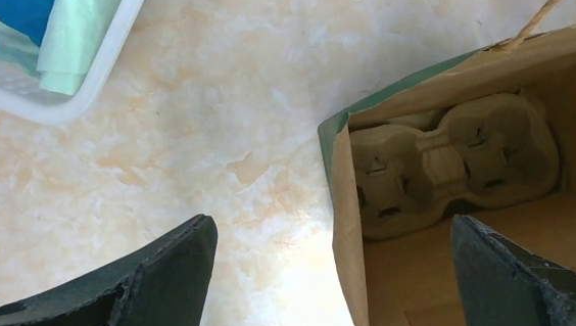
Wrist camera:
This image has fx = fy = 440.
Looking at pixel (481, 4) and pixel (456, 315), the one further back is pixel (481, 4).
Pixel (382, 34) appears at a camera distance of 437 millimetres.
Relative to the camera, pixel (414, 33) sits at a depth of 438 millimetres.
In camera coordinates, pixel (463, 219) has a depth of 136 millimetres.
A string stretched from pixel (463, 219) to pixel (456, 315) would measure 106 millimetres.
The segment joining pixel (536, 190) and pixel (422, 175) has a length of 105 millimetres.
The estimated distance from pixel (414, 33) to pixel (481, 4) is 77 millimetres.
